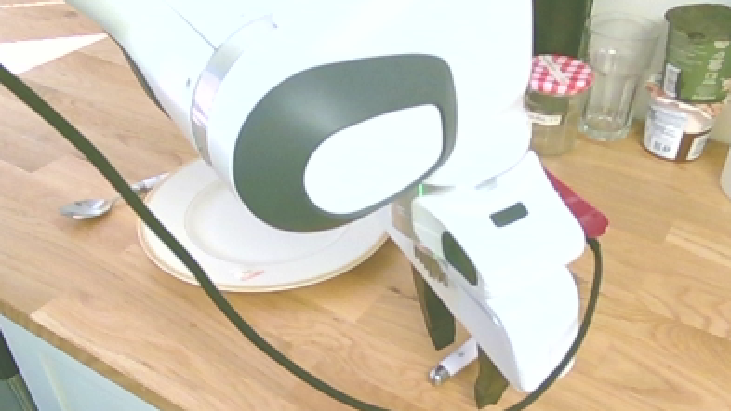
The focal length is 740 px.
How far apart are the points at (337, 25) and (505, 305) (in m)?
0.168
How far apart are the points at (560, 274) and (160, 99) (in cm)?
23.1
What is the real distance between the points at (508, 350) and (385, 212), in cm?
17.4
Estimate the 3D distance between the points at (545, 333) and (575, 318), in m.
0.020
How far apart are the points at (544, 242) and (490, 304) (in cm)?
4.3
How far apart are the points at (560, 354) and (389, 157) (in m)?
0.163
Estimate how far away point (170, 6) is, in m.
0.364
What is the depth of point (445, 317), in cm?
56.3
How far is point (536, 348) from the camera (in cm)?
40.0
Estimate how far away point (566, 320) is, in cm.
40.0
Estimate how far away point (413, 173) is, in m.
0.335
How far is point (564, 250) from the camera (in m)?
0.382
